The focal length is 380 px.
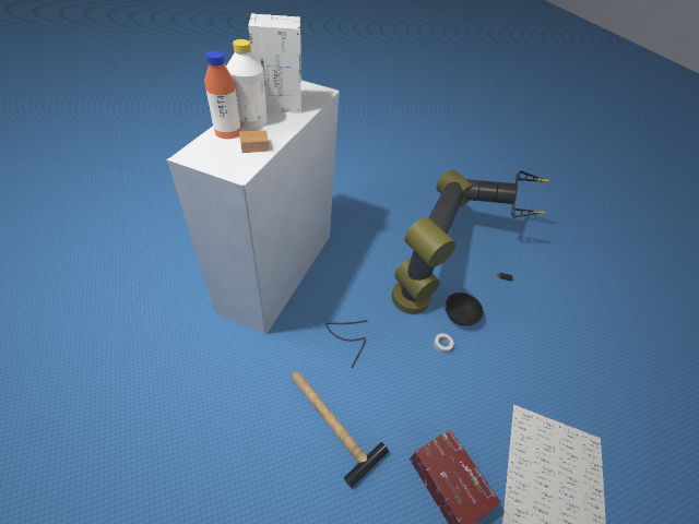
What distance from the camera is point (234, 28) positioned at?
2.478 meters

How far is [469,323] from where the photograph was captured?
1.067 m

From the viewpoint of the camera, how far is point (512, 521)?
0.799 metres

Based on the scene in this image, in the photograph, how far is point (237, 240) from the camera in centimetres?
78.3

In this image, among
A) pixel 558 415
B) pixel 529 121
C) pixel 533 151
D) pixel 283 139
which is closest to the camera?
pixel 283 139

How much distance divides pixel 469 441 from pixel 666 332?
75.7 centimetres

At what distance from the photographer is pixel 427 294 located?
3.539ft

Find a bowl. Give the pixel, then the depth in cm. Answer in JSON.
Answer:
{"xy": [463, 309], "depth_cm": 114.5}

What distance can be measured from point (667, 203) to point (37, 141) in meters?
2.580

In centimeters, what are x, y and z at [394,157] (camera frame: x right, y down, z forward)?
(19.6, -45.1, 165.5)

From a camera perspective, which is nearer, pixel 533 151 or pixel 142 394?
pixel 142 394

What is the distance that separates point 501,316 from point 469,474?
495 millimetres

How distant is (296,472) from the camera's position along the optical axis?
0.826 m

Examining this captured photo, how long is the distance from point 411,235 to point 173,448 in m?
0.729

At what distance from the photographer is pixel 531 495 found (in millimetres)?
835

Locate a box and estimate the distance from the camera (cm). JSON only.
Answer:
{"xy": [279, 59], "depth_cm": 75.8}

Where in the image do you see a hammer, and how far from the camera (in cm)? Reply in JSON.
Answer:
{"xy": [342, 435], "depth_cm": 86.0}

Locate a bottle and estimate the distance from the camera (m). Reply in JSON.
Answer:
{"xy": [222, 97], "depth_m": 0.692}

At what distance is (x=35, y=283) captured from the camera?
1.083m

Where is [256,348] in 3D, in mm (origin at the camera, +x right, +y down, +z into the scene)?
(-246, 229, 1008)

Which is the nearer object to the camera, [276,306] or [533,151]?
[276,306]
